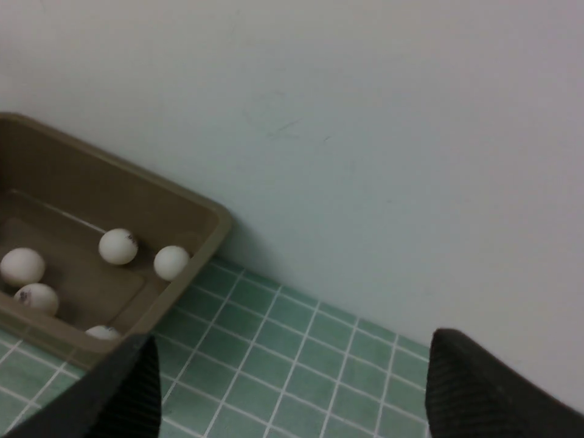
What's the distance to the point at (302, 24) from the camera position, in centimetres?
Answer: 39.7
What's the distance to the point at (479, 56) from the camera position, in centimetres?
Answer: 37.3
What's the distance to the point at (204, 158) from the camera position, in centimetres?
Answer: 48.2
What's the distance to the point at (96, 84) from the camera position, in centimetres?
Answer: 48.1
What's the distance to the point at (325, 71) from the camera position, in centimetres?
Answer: 40.9
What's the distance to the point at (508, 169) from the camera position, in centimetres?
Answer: 40.6
